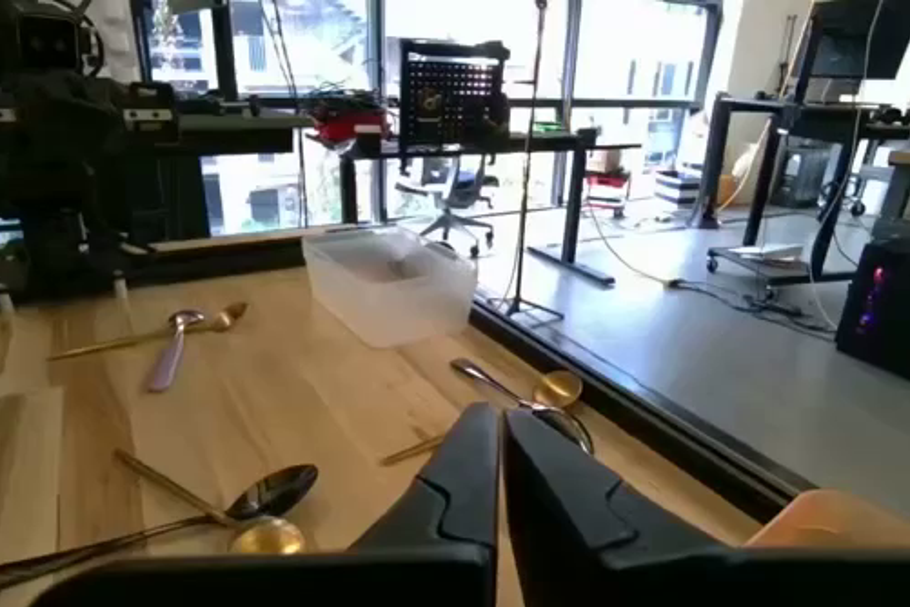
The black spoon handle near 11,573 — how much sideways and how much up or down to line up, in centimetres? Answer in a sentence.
The horizontal and vertical correction to target the black spoon handle near 11,573 is 23.8 centimeters to the left and 16.5 centimeters down.

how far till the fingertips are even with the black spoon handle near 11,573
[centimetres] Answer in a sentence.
Along where the gripper points, the separation between its tips and the black spoon handle near 11,573 is 13.8 centimeters.

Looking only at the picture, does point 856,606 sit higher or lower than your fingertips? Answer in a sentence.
In the picture, point 856,606 appears lower than the fingertips.

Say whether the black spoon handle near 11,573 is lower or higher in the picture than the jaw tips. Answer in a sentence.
In the picture, the black spoon handle near 11,573 appears lower than the jaw tips.

